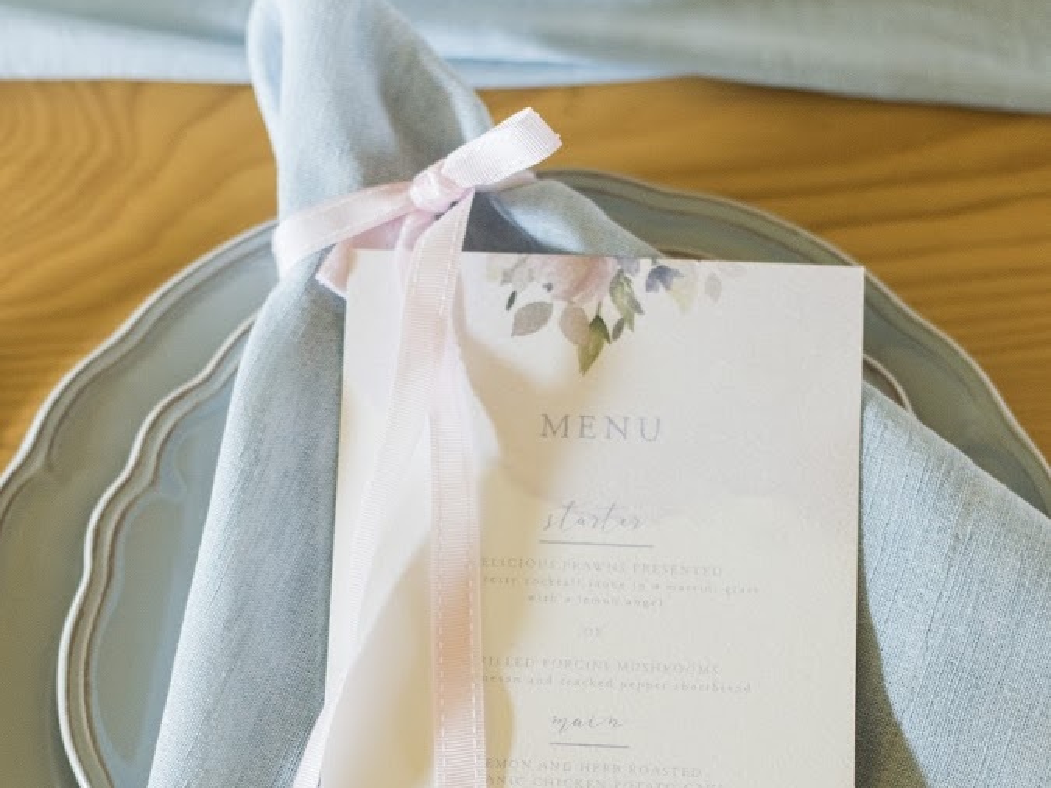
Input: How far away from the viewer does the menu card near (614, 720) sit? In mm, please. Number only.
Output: 494
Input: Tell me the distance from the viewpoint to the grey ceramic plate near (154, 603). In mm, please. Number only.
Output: 524
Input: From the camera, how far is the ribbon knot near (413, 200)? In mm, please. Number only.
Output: 514
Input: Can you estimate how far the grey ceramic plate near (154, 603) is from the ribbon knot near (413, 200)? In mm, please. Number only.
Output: 111
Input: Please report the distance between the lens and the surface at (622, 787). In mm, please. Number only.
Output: 491
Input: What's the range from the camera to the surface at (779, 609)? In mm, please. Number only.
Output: 497
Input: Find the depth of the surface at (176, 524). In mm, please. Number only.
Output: 530
